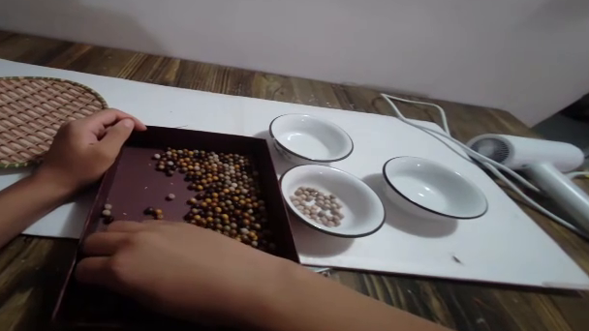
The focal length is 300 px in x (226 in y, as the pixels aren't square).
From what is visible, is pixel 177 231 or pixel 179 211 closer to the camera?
pixel 177 231

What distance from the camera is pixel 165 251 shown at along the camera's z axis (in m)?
0.188

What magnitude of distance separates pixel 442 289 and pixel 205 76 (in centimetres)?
51.8

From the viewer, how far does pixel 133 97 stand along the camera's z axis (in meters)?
0.429

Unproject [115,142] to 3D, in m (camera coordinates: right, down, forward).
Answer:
(-0.170, -0.027, 0.261)

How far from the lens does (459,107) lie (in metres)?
0.788

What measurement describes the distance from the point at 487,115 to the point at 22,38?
100.0cm

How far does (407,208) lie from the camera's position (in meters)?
0.441

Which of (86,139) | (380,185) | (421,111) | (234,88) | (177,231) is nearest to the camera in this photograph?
(177,231)

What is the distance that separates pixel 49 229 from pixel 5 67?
1.257ft

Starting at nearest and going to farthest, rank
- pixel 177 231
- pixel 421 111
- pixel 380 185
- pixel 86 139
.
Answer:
pixel 177 231 < pixel 86 139 < pixel 380 185 < pixel 421 111

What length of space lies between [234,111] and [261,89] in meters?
0.128

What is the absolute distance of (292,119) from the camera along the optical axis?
1.442 ft

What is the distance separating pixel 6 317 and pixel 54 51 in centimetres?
55.1

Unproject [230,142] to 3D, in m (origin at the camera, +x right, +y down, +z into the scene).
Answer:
(-0.085, -0.041, 0.410)

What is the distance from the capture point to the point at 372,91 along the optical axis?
0.713 m

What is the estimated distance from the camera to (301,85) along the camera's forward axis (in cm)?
64.2

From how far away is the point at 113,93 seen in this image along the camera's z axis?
417 millimetres

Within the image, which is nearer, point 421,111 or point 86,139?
point 86,139

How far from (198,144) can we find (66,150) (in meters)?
0.173

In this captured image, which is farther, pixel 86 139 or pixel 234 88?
pixel 234 88

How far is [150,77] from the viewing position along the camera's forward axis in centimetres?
49.1

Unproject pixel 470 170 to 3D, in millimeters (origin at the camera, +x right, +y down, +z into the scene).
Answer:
(244, 4, 548)
